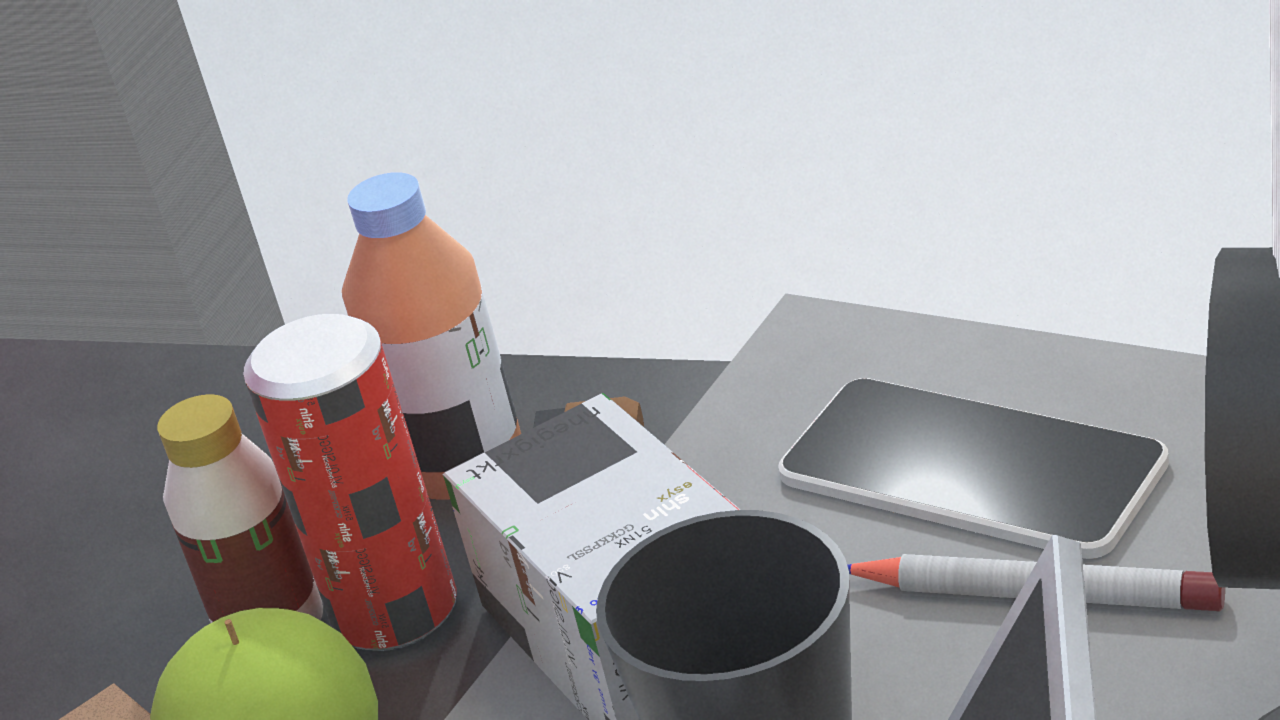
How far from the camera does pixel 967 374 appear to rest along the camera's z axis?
1.009 m

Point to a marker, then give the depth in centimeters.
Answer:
(1015, 574), 87.7 centimeters

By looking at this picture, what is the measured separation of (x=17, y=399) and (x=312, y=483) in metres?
0.320

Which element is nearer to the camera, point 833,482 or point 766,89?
point 833,482

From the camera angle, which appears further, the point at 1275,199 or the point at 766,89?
the point at 766,89

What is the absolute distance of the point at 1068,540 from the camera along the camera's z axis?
0.604 metres

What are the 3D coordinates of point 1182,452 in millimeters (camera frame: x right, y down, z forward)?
(219, 37, 938)

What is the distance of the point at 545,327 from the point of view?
2703mm

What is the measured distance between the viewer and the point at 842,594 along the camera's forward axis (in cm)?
74.8

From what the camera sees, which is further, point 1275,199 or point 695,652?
point 695,652

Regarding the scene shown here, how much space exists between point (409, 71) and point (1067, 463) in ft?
8.137

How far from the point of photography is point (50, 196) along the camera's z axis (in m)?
2.048

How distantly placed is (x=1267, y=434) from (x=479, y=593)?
409 millimetres

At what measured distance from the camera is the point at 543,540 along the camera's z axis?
856mm

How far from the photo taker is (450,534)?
0.987m

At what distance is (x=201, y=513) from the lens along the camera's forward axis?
90.3 cm

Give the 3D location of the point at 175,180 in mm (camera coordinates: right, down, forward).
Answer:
(-408, -158, 2040)

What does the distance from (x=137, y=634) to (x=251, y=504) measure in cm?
10.5

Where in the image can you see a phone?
[976,465]
